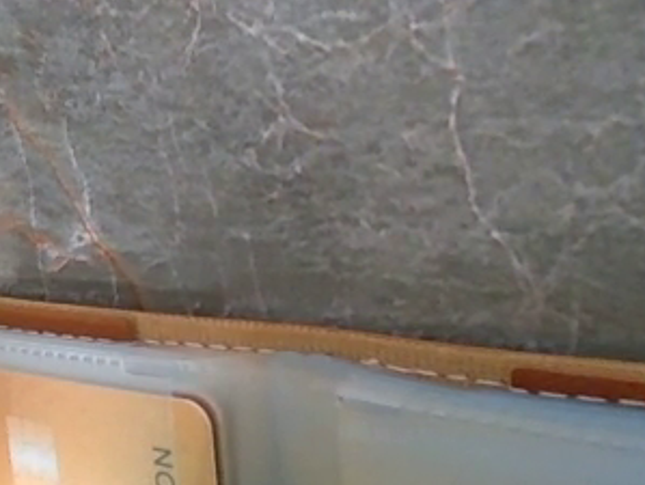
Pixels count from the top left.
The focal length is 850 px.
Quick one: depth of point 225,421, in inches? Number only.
3.5
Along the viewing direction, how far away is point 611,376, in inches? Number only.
3.0
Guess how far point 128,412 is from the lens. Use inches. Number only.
3.7
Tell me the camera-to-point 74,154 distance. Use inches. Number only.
3.9
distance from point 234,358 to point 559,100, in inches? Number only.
1.6
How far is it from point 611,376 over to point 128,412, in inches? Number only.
2.0
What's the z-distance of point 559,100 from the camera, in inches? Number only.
3.0
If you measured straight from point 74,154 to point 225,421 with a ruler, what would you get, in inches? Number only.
1.5
